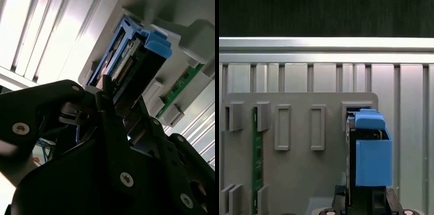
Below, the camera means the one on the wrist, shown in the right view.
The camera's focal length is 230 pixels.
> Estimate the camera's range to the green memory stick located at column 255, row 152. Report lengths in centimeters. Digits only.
29.8
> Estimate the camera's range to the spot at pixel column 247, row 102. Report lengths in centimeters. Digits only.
31.9
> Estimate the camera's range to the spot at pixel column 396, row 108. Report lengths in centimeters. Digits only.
30.9
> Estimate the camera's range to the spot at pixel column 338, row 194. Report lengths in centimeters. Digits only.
14.0
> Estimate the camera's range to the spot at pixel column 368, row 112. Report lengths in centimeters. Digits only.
15.1
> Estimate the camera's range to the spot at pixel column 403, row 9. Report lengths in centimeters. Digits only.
108.3
